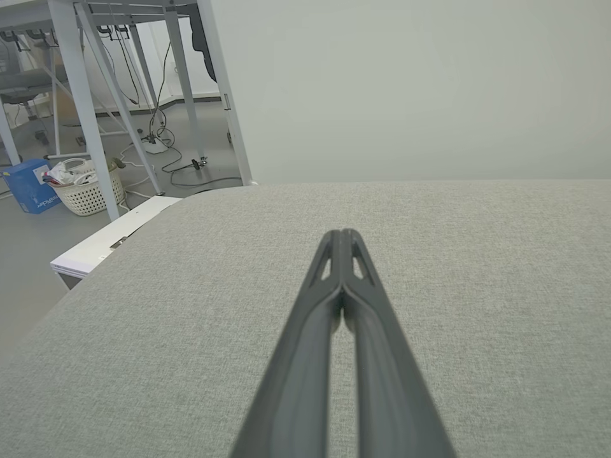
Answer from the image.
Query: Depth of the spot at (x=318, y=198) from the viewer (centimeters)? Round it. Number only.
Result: 44
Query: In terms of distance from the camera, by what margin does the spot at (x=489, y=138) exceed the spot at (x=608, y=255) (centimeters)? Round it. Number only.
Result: 34
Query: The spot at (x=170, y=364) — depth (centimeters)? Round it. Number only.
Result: 25
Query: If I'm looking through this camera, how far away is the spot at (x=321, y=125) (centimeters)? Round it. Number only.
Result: 68
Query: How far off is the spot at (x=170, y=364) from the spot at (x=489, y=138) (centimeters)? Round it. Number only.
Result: 66
